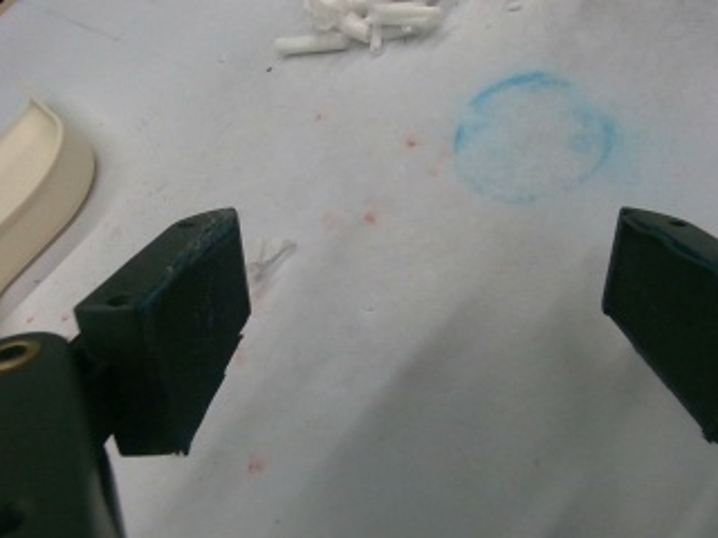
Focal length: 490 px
Depth of the point at (43, 308) from the viewer? Answer: about 188 millimeters
Depth of the point at (333, 267) from the viewer? Answer: about 146 millimeters
Depth of the point at (295, 377) from the viewer? Answer: about 134 millimeters
